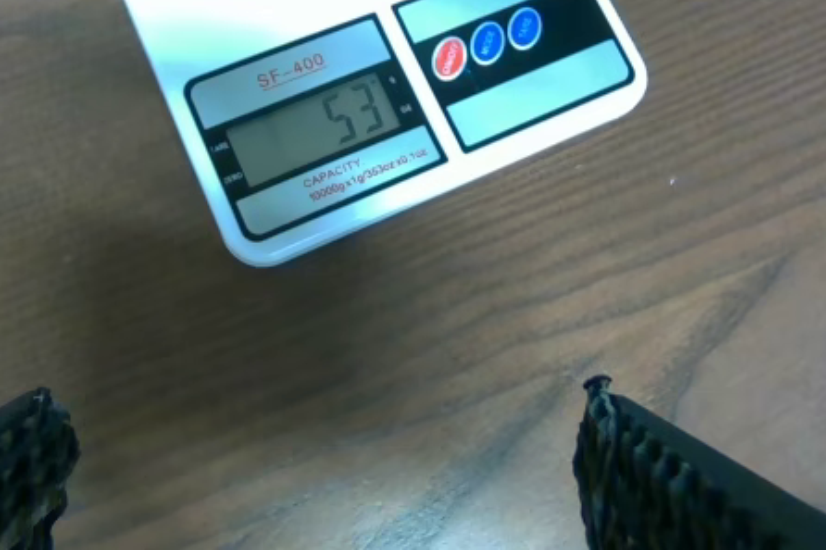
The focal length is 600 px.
> Please tell me the depth of the scale as seen from the camera. [centimeters]
19.7 centimeters
> How wide does the hand have to open to take the display near (345, 115) (centimeters)?
2.0 centimeters
> I'd like the real length of the display near (345, 115), please. [centimeters]
5.1 centimeters
